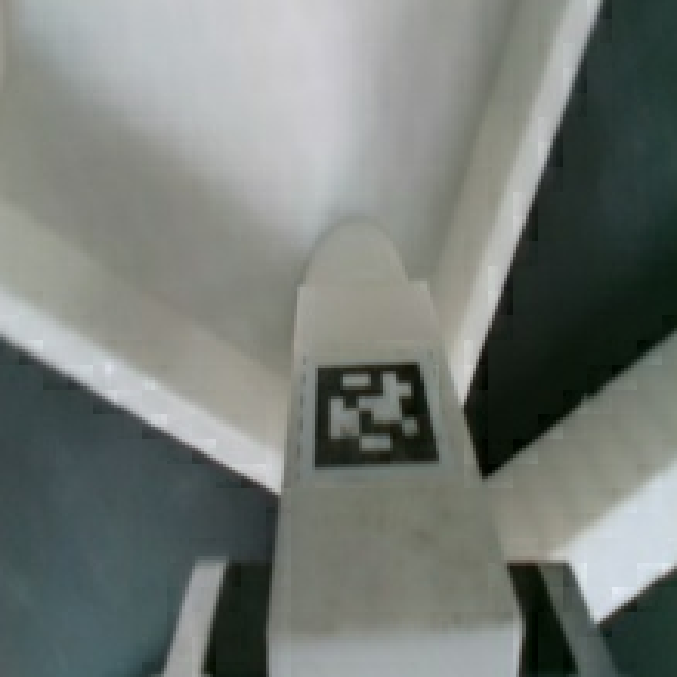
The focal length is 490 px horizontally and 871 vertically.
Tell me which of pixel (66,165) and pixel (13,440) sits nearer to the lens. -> Pixel (66,165)
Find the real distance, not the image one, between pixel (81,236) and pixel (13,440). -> About 4.7 centimeters
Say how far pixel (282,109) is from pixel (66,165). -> About 5.8 centimeters
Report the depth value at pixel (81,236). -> About 13.6 centimeters
